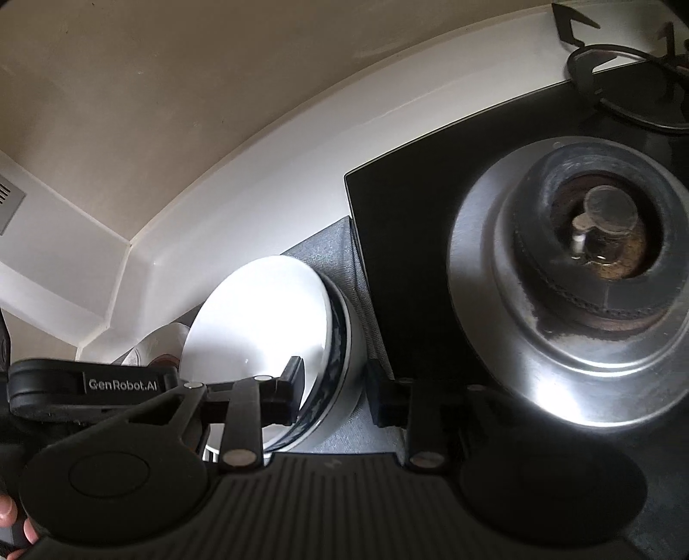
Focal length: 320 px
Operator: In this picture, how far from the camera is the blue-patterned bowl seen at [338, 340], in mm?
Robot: 147 millimeters
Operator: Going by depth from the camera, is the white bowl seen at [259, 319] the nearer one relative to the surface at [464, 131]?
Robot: yes
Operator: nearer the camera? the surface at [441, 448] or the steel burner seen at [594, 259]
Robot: the surface at [441, 448]
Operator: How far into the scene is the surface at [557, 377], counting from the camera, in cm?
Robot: 13.3 centimeters
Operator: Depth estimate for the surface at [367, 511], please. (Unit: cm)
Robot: 4.4 centimeters
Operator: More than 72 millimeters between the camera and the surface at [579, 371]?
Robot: yes
